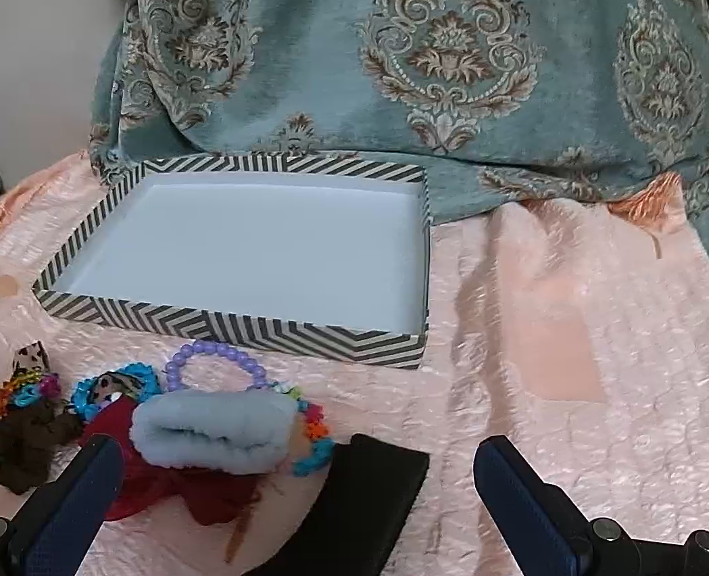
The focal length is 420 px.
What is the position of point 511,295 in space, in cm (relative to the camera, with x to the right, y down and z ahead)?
(12.2, 0.4, 30.8)

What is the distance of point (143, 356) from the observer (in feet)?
0.902

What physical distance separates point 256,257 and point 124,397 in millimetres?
179

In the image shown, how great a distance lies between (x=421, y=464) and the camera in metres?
0.197

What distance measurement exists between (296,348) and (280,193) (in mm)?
217

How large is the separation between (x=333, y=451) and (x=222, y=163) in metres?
0.345

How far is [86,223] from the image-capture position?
1.162ft

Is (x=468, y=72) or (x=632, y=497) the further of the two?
(x=468, y=72)

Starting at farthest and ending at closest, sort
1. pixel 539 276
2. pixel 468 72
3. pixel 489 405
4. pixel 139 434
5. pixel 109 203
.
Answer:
1. pixel 468 72
2. pixel 109 203
3. pixel 539 276
4. pixel 489 405
5. pixel 139 434

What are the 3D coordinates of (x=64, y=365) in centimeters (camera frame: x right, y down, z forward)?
(-22.5, 5.8, 26.5)

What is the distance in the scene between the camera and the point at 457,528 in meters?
0.188

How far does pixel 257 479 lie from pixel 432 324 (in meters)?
0.170

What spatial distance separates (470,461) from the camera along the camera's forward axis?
22.1 cm

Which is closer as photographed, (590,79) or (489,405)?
(489,405)

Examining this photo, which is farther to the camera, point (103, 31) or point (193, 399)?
point (103, 31)

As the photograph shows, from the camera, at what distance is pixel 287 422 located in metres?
0.192

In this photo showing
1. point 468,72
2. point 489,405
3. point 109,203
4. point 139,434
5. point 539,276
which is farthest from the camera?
point 468,72

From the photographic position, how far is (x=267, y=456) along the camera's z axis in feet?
0.608

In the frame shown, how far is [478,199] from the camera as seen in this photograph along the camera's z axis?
41.3 cm

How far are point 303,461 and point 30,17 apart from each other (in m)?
0.760

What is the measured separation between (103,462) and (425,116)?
0.454 meters

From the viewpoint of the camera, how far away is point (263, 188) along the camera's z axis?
1.455ft

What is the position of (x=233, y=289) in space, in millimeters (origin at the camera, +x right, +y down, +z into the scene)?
(-98, 1, 331)
